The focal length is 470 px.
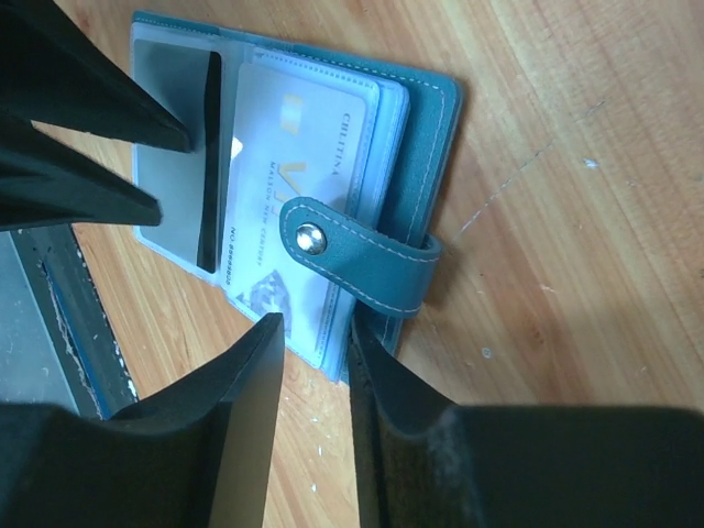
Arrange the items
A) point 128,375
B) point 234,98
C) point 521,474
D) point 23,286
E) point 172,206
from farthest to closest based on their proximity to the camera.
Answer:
point 23,286 → point 128,375 → point 172,206 → point 234,98 → point 521,474

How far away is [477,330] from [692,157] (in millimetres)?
64

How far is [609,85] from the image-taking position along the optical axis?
10.1cm

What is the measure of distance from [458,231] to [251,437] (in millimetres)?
76

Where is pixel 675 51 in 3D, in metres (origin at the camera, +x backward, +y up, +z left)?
(-0.093, 0.041, -0.062)

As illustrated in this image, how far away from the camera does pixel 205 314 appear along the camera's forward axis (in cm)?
22.5

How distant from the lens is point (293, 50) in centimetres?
14.7

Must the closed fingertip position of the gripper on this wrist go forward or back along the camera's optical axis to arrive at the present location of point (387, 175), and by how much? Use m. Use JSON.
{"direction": "back", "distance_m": 0.022}

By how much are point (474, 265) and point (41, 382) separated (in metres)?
0.46

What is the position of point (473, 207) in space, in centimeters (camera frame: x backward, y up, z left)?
(-12.6, 1.5, -3.2)

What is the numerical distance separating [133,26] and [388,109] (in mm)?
128

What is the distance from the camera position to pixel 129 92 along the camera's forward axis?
6.23 inches

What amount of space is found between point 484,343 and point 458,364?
1.2 centimetres

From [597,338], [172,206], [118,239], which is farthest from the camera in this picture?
[118,239]

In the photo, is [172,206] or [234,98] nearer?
[234,98]

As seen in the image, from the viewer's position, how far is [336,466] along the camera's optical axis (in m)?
0.19

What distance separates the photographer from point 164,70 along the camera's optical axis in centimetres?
17.8

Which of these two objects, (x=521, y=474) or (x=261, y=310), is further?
(x=261, y=310)

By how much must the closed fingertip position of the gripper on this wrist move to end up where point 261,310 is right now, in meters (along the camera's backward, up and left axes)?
(-0.025, 0.001, 0.021)

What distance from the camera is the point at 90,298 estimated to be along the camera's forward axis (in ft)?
1.03

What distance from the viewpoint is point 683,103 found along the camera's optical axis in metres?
0.09

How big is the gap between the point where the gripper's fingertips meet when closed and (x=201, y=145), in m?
0.08

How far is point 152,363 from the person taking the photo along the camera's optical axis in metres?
0.28

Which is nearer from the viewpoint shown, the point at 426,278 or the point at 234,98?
the point at 426,278

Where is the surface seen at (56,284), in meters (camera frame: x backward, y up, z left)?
(-0.348, -0.015, 0.224)

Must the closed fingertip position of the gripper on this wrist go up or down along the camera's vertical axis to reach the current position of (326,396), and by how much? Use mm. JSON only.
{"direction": "down", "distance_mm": 32}

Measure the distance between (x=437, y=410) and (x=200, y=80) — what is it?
14.5 cm
